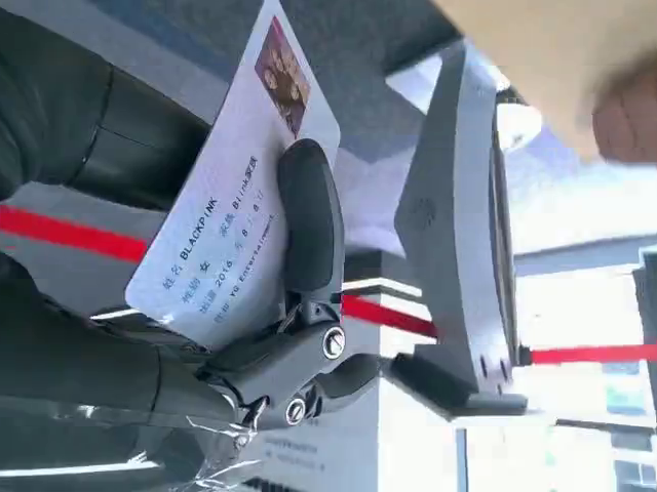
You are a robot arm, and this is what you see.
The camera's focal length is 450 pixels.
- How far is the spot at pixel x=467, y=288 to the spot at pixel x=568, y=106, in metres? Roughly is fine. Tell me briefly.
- It's about 0.8 m.
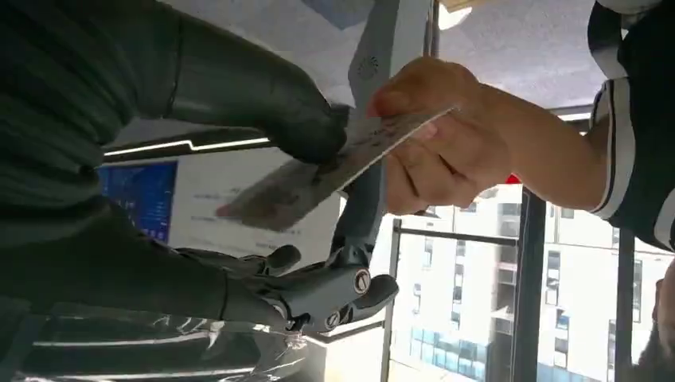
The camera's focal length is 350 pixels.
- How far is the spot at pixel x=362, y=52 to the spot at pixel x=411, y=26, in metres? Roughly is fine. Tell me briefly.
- It's about 0.2 m.
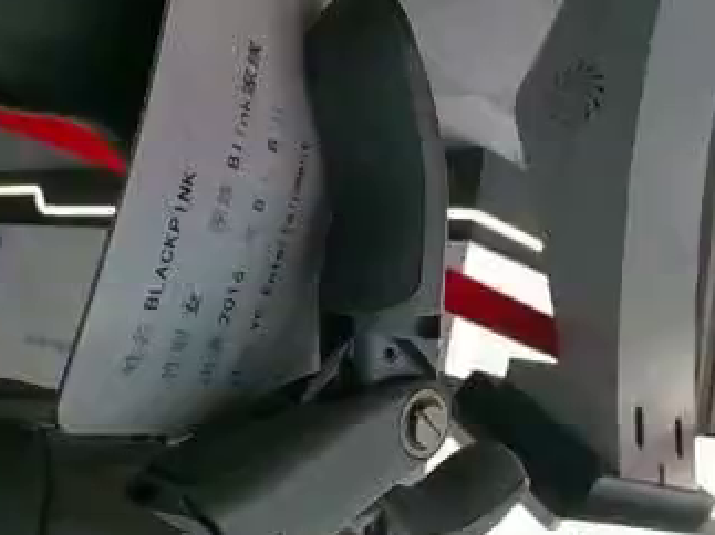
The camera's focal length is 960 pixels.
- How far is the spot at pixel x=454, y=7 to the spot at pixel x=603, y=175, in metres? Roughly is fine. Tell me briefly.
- It's about 1.2 m.
